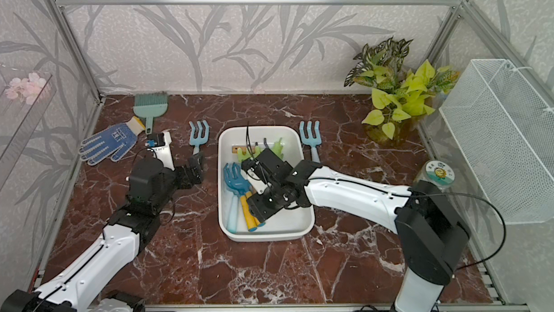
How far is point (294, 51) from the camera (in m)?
1.141
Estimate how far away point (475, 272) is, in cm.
83.8
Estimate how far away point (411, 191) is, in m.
0.508
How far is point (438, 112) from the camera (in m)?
0.922
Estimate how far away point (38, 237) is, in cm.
93.0
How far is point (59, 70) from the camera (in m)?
1.040
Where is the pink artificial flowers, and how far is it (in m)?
(27, 89), 0.783 m
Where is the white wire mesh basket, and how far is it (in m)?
(519, 177), 0.945 m
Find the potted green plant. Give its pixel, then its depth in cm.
(399, 95), 91.1 cm
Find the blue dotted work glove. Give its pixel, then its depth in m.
(120, 138), 1.099 m
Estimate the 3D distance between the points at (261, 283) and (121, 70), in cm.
84.3
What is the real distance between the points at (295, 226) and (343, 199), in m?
0.382
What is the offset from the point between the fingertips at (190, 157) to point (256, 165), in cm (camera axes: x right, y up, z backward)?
16.3, -0.4, 13.3
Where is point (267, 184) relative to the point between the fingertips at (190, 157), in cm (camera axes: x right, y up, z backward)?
18.6, -4.6, 13.0
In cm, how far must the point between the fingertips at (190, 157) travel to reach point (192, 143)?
23.5
